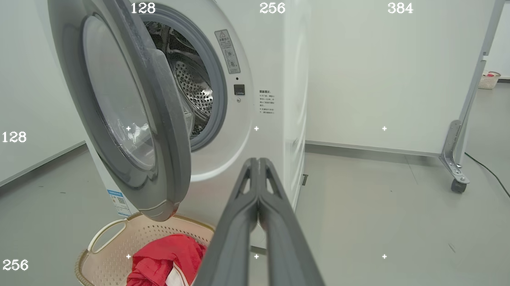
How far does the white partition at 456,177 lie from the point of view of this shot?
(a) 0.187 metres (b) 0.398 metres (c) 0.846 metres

(c) 0.846 metres

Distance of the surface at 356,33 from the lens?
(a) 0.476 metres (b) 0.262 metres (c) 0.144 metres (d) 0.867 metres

(d) 0.867 metres

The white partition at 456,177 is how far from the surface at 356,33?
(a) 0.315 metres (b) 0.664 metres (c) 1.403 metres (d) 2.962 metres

(b) 0.664 metres

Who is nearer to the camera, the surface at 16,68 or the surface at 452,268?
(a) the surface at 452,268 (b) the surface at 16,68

(a) the surface at 452,268

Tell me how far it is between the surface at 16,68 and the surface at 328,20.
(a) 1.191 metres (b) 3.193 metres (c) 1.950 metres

(a) 1.191 metres

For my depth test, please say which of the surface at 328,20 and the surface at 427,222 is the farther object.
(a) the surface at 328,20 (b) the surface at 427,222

(a) the surface at 328,20

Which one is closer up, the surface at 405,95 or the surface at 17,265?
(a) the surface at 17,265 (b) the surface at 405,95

(a) the surface at 17,265

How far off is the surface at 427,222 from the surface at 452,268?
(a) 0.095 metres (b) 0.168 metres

(b) 0.168 metres

